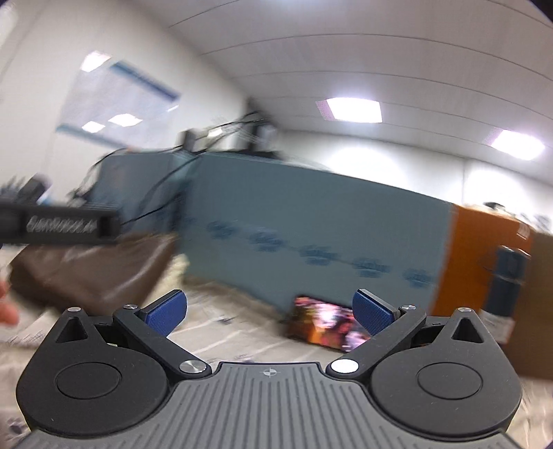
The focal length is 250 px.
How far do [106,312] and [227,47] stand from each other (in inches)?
108.54

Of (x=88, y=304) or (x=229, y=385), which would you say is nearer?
(x=229, y=385)

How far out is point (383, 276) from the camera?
365 millimetres

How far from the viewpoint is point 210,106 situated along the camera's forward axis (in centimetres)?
268.0

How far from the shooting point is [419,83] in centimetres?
184.2

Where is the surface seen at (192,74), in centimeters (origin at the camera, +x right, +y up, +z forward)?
(-81.1, 167.5, 232.1)

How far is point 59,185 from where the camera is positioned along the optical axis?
1.514m

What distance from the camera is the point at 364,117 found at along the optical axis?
9.149 ft

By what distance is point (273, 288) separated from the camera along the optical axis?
412mm

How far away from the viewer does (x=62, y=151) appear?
57.68 inches

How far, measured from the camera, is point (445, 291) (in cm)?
35.3

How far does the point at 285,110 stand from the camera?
3.313m

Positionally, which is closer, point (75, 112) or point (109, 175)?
point (109, 175)

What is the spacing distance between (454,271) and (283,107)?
3.386m

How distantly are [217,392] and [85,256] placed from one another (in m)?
0.327

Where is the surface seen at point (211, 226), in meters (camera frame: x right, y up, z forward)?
(-0.101, 0.007, 0.446)

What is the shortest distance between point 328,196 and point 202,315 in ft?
0.854

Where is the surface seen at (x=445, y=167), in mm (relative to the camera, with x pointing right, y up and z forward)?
(2418, 861, 2863)

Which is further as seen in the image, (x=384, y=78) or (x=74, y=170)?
(x=384, y=78)

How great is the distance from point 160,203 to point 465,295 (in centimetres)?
60.4

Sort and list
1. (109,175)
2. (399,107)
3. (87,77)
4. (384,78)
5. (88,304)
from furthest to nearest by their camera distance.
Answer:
(399,107), (384,78), (87,77), (109,175), (88,304)

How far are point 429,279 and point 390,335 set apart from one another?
13.78 inches

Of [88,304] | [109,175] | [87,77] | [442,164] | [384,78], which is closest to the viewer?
[88,304]
